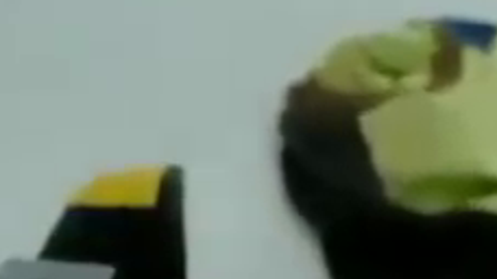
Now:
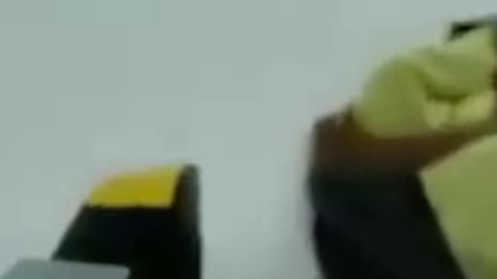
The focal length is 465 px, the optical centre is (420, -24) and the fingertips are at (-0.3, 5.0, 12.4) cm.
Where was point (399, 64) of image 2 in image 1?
[351, 44]
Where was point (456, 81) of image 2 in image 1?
[399, 61]
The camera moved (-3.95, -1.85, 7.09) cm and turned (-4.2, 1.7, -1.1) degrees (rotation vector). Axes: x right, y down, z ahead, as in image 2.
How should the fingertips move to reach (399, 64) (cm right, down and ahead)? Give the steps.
In image 1: (351, 44)
Lens distortion: small
With the camera's turn undone = (351, 44) rotated by (4.2, -1.7, 1.1) degrees = (336, 8)
Disparity in x = 336 − 399 = -63 px
Pixels from centre = 336 − 420 = -84 px
Depth = (focal length × move right − pixels from centre × move ahead) ÷ disparity = (465 × (-3.95) − (-84) × 7.09) ÷ (-63) = (-1836.75 − (-595.56)) ÷ (-63) = -1241.19 ÷ (-63) = 19.7 cm
Right of the camera = (x − centre x) × depth ÷ focal length = (399 − 420) × 19.7 ÷ 465 = -0.9 cm
Down from the camera = (y − centre y) × depth ÷ focal length = (64 − (-24)) × 19.7 ÷ 465 = 3.7 cm
From the fingertips = (right, down, depth) − fingertips = (-0.9, 3.7, 19.7) − (-0.3, 5.0, 12.4) = (-0.6, -1.3, 7.3) cm
If I closed now, would that point be between the fingertips? no
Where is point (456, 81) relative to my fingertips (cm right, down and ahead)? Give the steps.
In image 1: (399, 61)
Lens distortion: small
With the camera's turn undone = (399, 61) rotated by (4.2, -1.7, 1.1) degrees = (384, 26)
Disparity in x = 384 − 456 = -72 px
Pixels from centre = 384 − 420 = -36 px
Depth = (focal length × move right − pixels from centre × move ahead) ÷ disparity = (465 × (-3.95) − (-36) × 7.09) ÷ (-72) = (-1836.75 − (-255.24)) ÷ (-72) = -1581.51 ÷ (-72) = 22.0 cm
Right of the camera = (x − centre x) × depth ÷ focal length = (456 − 420) × 22.0 ÷ 465 = 1.7 cm
Down from the camera = (y − centre y) × depth ÷ focal length = (81 − (-24)) × 22.0 ÷ 465 = 5.0 cm
From the fingertips = (right, down, depth) − fingertips = (1.7, 5.0, 22.0) − (-0.3, 5.0, 12.4) = (2.0, 0.0, 9.6) cm
If I closed now, would that point be between the fingertips? no
